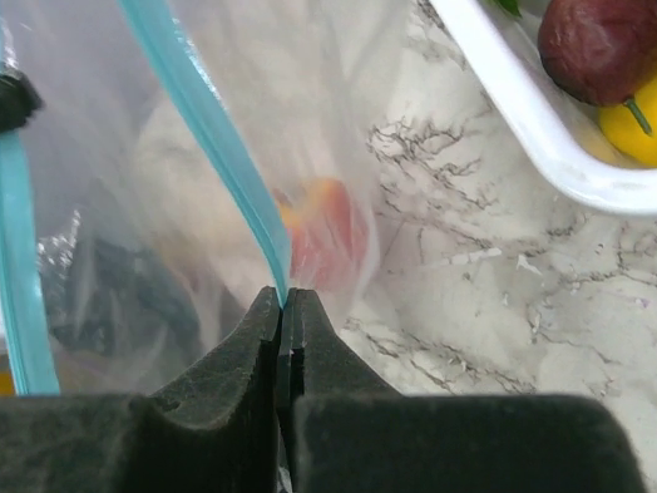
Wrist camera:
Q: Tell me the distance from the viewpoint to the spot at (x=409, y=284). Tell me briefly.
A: Estimated at 39.4 cm.
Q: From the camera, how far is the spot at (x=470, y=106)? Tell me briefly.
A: Somewhere near 38.6 cm.
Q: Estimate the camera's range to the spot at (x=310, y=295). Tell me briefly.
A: Estimated at 13.6 cm.
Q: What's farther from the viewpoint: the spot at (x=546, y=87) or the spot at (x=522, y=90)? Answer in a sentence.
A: My answer is the spot at (x=546, y=87).
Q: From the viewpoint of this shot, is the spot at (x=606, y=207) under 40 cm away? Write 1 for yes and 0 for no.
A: 1
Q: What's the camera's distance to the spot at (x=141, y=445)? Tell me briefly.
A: Maybe 3.6 cm.
